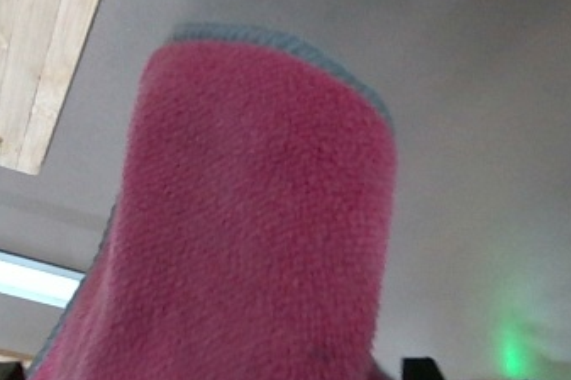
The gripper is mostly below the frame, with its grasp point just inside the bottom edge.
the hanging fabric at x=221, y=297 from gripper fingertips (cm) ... 3.3
